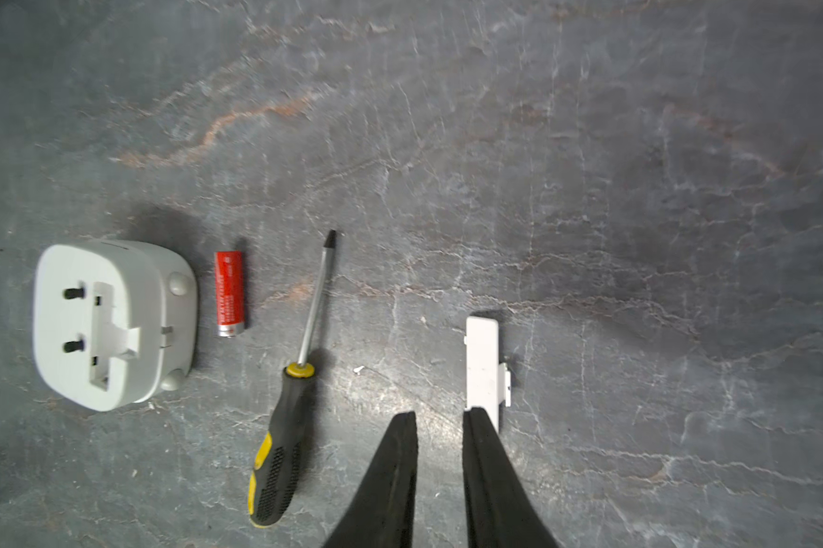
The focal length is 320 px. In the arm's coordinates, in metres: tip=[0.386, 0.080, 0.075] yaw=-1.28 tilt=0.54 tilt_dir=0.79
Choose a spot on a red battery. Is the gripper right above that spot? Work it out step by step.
Red battery: pixel (227, 260)
Where the gripper would land: (475, 369)
Offset right in the picture ≈ -0.148 m
Offset up in the picture ≈ 0.047 m
Picture right, in the arm's axes = (cos(yaw), sin(yaw)) = (cos(-1.28), sin(-1.28)) = (0.287, -0.958)
Picture up, in the arm's axes = (-sin(yaw), cos(yaw)) = (0.958, 0.287)
Move = offset right · picture right + offset up · picture up = -0.148 · (0.287, -0.958) + 0.047 · (0.958, 0.287) = (0.003, 0.155) m
New position = tip + move = (0.386, 0.080) + (0.003, 0.155) = (0.389, 0.235) m
Length of the move = √(0.003² + 0.155²) = 0.155 m
Lined up (within 0.02 m)? 0.155 ≥ 0.02, so no
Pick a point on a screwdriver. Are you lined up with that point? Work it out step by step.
Screwdriver: pixel (274, 472)
Where the gripper would land: (475, 369)
Offset right in the picture ≈ -0.105 m
Offset up in the picture ≈ -0.056 m
Picture right, in the arm's axes = (cos(yaw), sin(yaw)) = (cos(-1.28), sin(-1.28)) = (0.287, -0.958)
Picture up, in the arm's axes = (-sin(yaw), cos(yaw)) = (0.958, 0.287)
Move = offset right · picture right + offset up · picture up = -0.105 · (0.287, -0.958) + (-0.056) · (0.958, 0.287) = (-0.084, 0.085) m
New position = tip + move = (0.386, 0.080) + (-0.084, 0.085) = (0.302, 0.165) m
Length of the move = √((-0.084)² + 0.085²) = 0.120 m
Lined up (within 0.02 m)? 0.120 ≥ 0.02, so no
